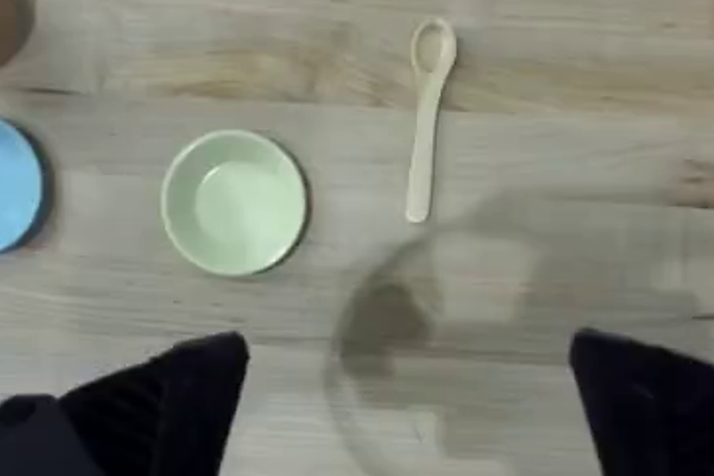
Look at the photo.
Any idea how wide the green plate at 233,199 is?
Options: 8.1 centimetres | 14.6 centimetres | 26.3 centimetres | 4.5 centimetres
8.1 centimetres
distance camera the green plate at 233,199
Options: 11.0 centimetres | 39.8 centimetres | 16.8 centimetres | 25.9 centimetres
39.8 centimetres
